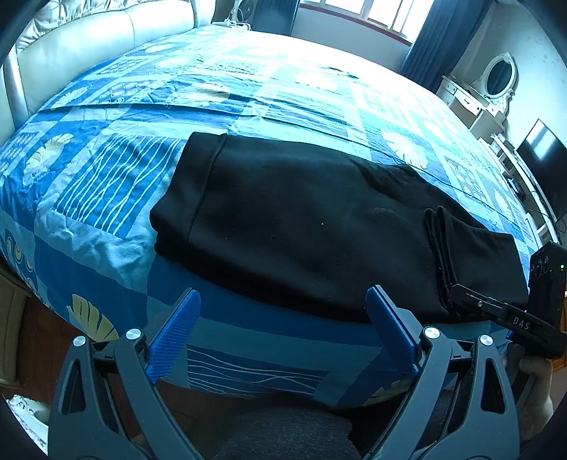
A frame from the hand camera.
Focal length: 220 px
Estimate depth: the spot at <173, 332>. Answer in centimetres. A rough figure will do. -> Its depth is about 8 cm.
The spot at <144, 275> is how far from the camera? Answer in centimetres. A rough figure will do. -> The spot at <144, 275> sits about 16 cm away.
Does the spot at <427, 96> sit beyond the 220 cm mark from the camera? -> no
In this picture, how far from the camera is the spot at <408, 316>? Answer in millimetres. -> The depth is 80 mm.
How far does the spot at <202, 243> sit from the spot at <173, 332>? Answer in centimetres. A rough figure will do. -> roughly 9 cm
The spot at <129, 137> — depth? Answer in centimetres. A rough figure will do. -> 24 cm, roughly.
